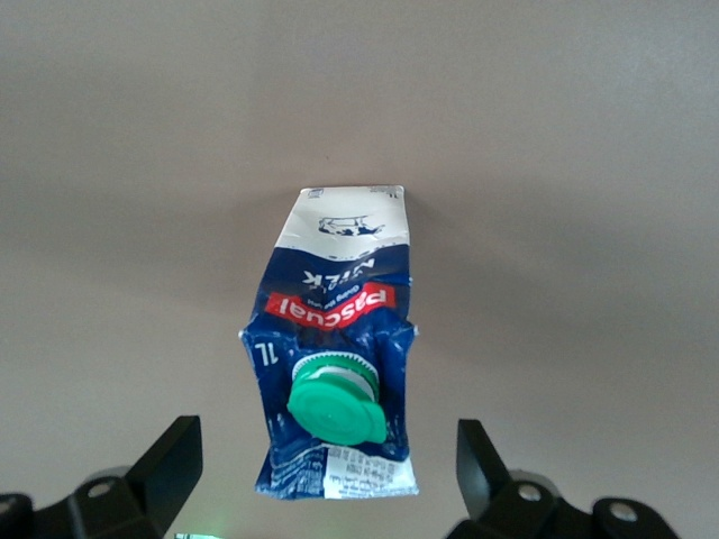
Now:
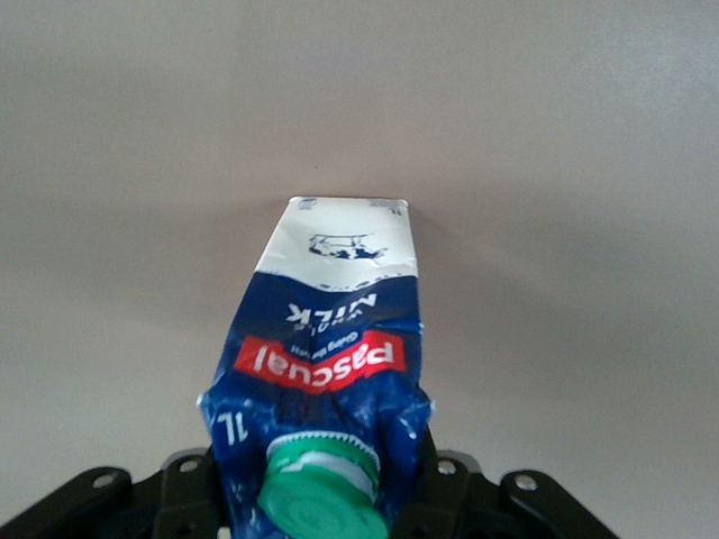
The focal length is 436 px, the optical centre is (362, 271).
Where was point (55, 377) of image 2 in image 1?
[92, 351]
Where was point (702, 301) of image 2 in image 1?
[672, 276]
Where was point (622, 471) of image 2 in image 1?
[605, 433]
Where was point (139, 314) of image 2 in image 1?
[168, 293]
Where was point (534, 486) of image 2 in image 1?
on the gripper
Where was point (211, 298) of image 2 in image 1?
[233, 277]
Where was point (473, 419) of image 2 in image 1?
[468, 386]
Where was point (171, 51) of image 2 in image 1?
[199, 58]
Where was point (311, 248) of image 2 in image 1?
[321, 229]
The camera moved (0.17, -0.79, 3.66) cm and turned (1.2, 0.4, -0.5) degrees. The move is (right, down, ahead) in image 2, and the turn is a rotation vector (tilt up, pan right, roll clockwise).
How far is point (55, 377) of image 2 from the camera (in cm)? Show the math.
Same point in image 1: (92, 351)
Lens distortion: small
With the camera's turn undone = (92, 351) rotated by (-1.2, -0.4, 0.5) degrees = (86, 358)
Shift in x = 86 − 55 = 31 px
Pixels from centre = 86 − 362 = -276 px
Depth = (focal length × move right − pixels from centre × move ahead) / shift = (436 × 0.17 − (-276) × 3.66) / 31 = (74.12 − (-1010.16)) / 31 = 1084.28 / 31 = 35.0 cm
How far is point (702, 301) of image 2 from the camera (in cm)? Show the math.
Same point in image 1: (672, 276)
Lens distortion: small
With the camera's turn undone = (672, 276) rotated by (-1.2, -0.4, 0.5) degrees = (668, 288)
Shift in x = 668 − 702 = -34 px
Pixels from centre = 668 − 362 = 306 px
Depth = (focal length × move right − pixels from centre × move ahead) / shift = (436 × 0.17 − 306 × 3.66) / (-34) = (74.12 − 1119.96) / (-34) = -1045.84 / (-34) = 30.8 cm
